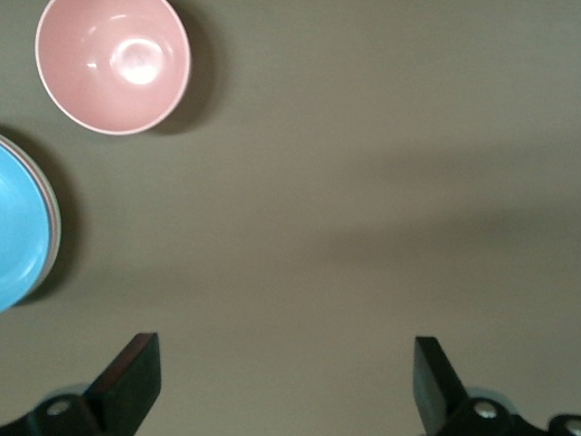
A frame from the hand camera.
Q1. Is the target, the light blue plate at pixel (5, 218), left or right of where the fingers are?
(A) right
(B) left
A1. B

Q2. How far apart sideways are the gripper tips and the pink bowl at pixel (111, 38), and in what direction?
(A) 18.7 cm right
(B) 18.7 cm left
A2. B

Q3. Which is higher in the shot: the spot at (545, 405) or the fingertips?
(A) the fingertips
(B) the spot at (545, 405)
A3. A

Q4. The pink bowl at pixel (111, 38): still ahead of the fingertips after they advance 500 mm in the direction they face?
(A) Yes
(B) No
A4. B

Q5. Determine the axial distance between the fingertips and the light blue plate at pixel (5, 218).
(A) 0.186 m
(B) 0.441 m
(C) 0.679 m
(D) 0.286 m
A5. D

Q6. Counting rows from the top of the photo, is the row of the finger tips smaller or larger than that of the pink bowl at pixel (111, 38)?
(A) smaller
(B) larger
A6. B

